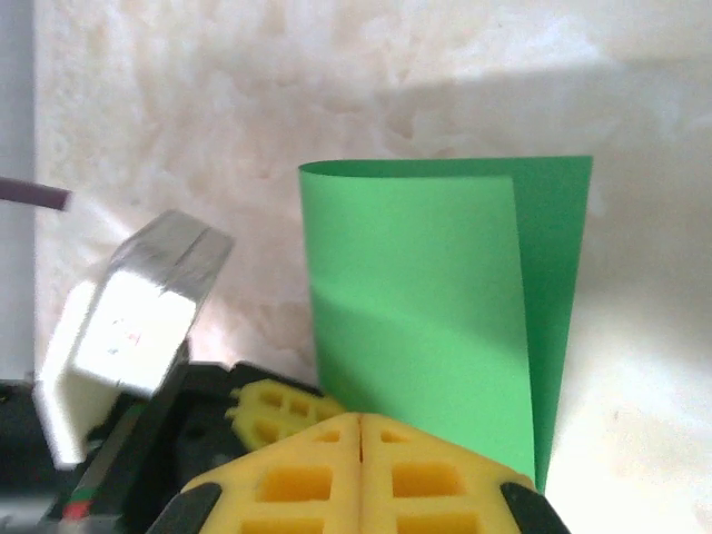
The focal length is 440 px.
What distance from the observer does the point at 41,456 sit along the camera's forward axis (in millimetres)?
139

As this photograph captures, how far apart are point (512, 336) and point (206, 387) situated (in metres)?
0.107

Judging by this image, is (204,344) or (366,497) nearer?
(366,497)

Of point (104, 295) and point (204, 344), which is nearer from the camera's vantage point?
point (104, 295)

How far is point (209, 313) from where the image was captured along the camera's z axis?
10.40 inches

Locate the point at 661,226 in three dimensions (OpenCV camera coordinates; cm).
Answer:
(7.6, -1.1, 10.8)

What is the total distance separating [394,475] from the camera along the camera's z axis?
6.9 centimetres

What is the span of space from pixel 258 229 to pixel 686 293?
0.179 meters

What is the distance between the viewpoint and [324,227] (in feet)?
0.481

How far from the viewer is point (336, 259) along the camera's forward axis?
0.149m

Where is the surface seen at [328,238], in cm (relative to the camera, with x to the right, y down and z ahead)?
(-0.9, -1.1, 14.7)

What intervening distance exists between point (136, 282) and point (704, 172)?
0.141 metres

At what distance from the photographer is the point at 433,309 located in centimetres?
13.0

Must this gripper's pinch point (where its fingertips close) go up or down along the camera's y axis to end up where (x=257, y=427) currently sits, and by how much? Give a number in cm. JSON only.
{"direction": "down", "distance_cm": 1.9}

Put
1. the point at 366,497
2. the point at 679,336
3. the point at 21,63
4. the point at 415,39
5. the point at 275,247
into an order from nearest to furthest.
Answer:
the point at 366,497 < the point at 679,336 < the point at 415,39 < the point at 275,247 < the point at 21,63

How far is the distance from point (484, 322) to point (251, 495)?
81 mm

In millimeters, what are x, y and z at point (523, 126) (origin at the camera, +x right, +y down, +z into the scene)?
(50, -44, 130)

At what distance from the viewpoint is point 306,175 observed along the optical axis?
14.6 cm

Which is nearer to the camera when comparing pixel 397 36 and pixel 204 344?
pixel 397 36

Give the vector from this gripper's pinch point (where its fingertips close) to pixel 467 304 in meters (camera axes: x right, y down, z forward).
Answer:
(0.031, -0.026, 0.030)

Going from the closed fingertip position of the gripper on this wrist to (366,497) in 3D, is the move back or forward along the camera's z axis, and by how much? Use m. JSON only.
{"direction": "back", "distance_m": 0.032}

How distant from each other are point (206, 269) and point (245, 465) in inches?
2.53

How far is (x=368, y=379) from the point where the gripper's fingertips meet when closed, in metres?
0.067

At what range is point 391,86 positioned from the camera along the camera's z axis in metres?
0.162

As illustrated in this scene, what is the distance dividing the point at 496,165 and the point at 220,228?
16.8 cm

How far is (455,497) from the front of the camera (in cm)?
6.1

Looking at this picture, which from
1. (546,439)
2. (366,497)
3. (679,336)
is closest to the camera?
(366,497)
